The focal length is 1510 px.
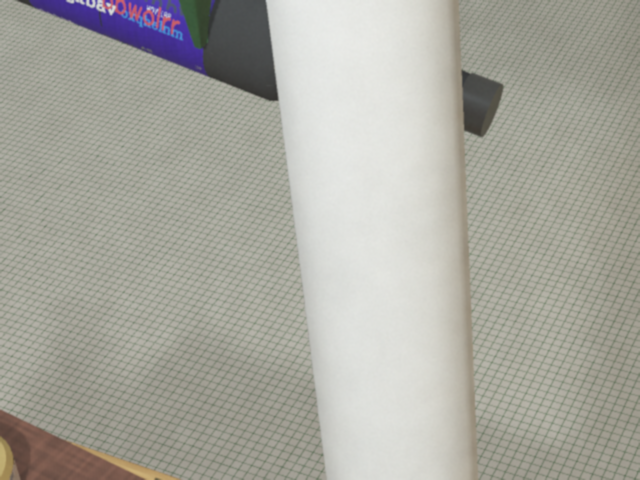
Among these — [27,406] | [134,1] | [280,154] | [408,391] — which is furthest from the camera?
[280,154]

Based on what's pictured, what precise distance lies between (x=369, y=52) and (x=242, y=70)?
0.348m

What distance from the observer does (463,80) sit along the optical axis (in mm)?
782

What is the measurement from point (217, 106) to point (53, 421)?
2.802ft

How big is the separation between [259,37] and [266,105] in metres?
2.150

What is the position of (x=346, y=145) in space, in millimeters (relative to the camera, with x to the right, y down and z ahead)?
(8, -30, 475)

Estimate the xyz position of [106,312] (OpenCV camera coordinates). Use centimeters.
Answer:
(-35.2, 12.0, 249.1)

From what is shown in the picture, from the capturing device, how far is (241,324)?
244.1cm

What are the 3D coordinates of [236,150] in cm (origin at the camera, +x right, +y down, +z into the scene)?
(-15.6, -16.7, 281.7)

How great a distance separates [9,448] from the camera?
1.041 metres

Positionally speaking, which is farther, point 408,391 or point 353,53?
point 408,391

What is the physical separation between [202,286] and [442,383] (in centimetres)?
199.5

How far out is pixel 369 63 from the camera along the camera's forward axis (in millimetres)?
457

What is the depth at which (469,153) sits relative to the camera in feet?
9.025

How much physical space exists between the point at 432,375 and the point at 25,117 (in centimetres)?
251.8

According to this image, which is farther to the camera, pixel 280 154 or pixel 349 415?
pixel 280 154

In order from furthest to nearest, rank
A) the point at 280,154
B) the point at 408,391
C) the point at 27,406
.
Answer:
the point at 280,154
the point at 27,406
the point at 408,391

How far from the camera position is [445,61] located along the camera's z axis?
47.1cm

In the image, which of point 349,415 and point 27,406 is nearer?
point 349,415

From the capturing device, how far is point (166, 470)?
86.93 inches

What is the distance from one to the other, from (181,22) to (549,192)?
1909 mm

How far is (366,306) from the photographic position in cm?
51.4

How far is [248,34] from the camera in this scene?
0.783m
